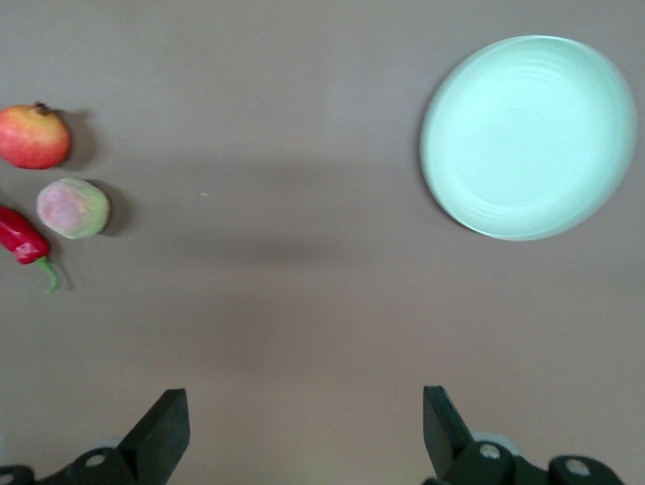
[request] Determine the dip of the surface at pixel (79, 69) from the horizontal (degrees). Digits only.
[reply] 0
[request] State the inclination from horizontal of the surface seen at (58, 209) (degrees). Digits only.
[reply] 12
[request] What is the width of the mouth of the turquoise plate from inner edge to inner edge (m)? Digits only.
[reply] 0.21
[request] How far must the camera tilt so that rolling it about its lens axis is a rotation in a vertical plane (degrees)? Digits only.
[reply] 74
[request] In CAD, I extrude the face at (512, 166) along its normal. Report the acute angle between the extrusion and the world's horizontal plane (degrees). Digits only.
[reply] 88
